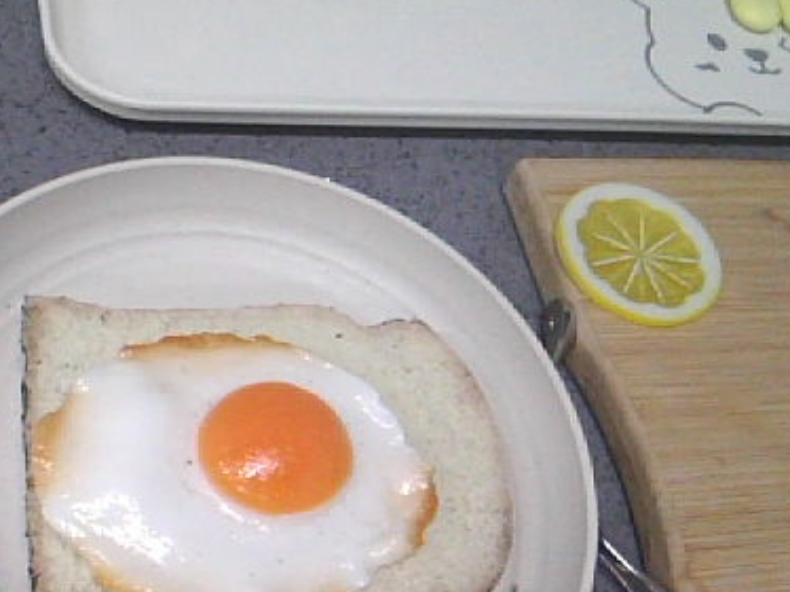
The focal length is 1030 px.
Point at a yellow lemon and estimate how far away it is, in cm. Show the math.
Pixel: (636, 250)
Edges: (560, 213), (716, 292)
Apparent size = √((716 − 560)² + (292 − 213)²) = 175 px
True size ≈ 5.9 cm
Depth = focal length × true size ÷ apparent size = 1030 × 5.9 ÷ 175 = 34.7 cm
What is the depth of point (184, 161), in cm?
32.2
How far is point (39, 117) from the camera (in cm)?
35.9
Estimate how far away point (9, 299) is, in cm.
30.6
